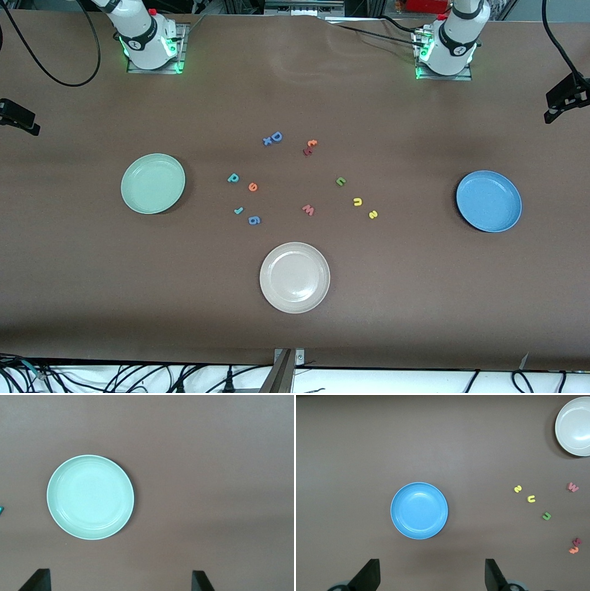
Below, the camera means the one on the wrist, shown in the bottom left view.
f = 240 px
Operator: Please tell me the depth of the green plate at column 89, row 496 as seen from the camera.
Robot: Somewhere near 0.565 m.
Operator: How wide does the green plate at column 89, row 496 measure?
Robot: I'd say 0.199 m.
